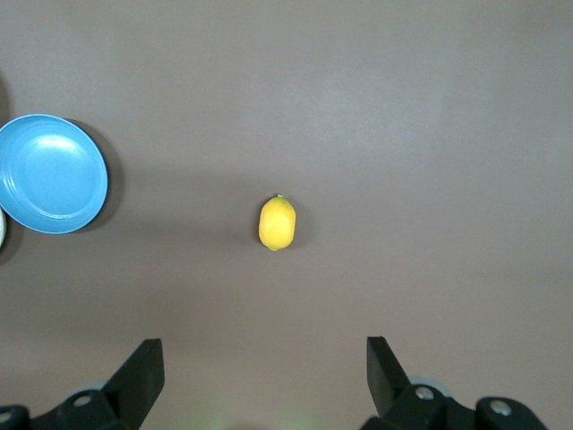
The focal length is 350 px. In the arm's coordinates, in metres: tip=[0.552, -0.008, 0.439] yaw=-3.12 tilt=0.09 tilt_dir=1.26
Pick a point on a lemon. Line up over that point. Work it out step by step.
Lemon: at (277, 214)
Going straight down, the gripper lands at: (286, 204)
Offset right in the picture ≈ -0.013 m
Offset up in the picture ≈ -0.014 m
Picture right, in the arm's axes = (cos(yaw), sin(yaw)) = (cos(-3.12), sin(-3.12)) = (-1.000, -0.022)
Picture up, in the arm's axes = (-sin(yaw), cos(yaw)) = (0.022, -1.000)
Move = offset right × picture right + offset up × picture up = -0.013 × (-1.000, -0.022) + (-0.014) × (0.022, -1.000) = (0.013, 0.014) m
New position = tip + move = (0.552, -0.008) + (0.013, 0.014) = (0.565, 0.006) m
Distance to move = √(0.013² + 0.014²) = 0.019 m
Already lined up (within 0.02 m)? 0.019 < 0.02, so yes
